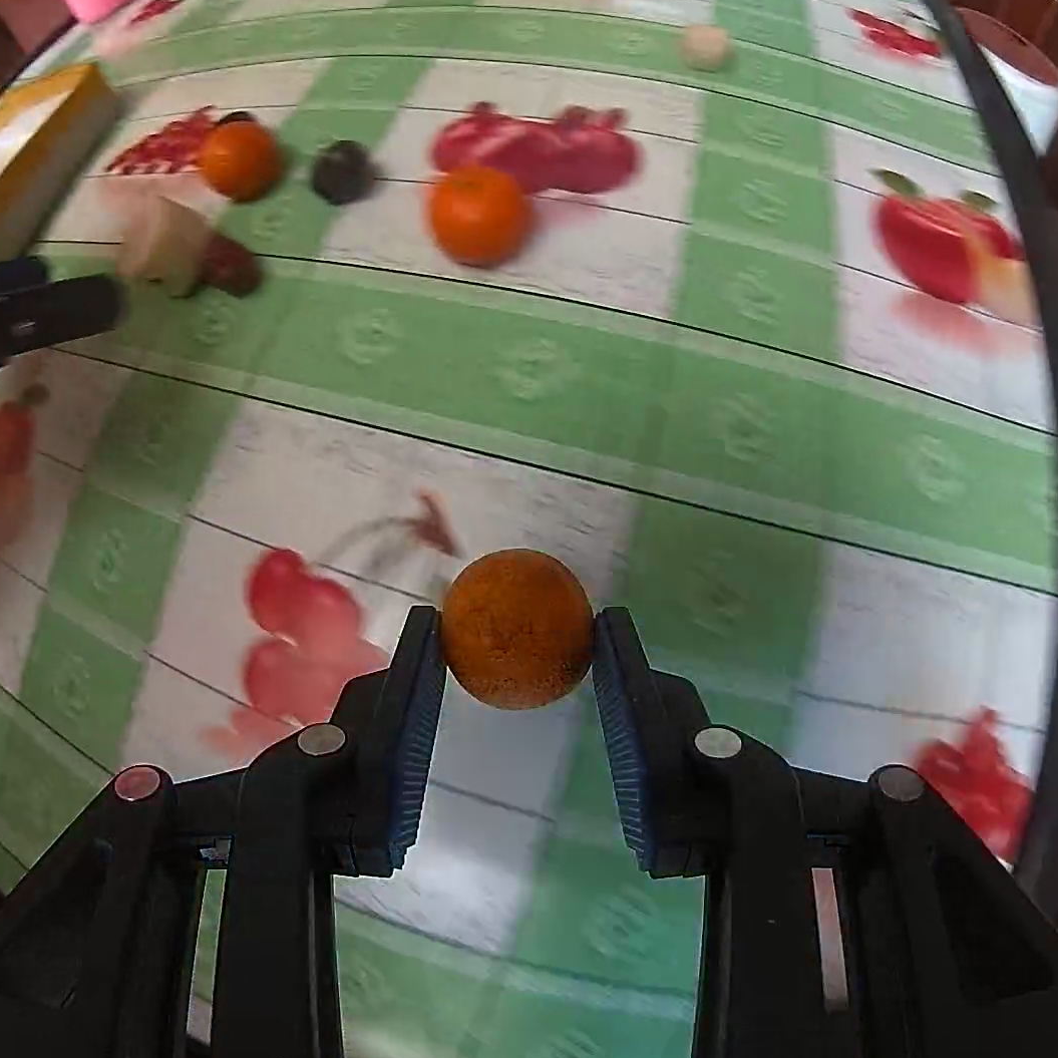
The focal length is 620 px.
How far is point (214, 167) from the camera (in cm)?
21.2
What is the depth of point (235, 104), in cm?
26.6
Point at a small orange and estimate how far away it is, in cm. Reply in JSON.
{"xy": [479, 214], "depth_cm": 18.6}
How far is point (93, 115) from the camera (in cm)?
25.6
